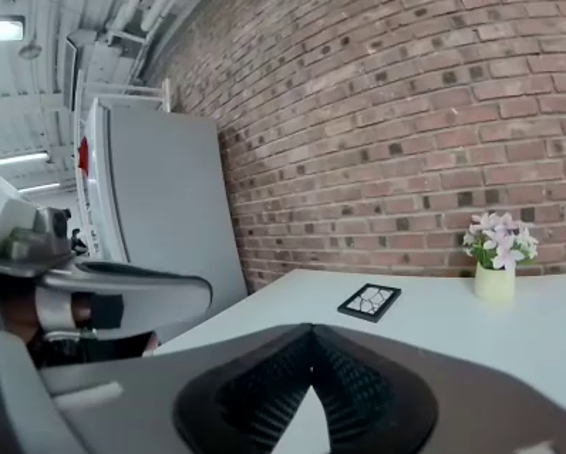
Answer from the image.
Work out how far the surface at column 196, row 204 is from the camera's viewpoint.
about 90.3 cm

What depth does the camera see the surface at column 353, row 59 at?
about 55.8 cm

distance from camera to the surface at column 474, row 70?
about 34.9 cm

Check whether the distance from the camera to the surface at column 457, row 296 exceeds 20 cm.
yes

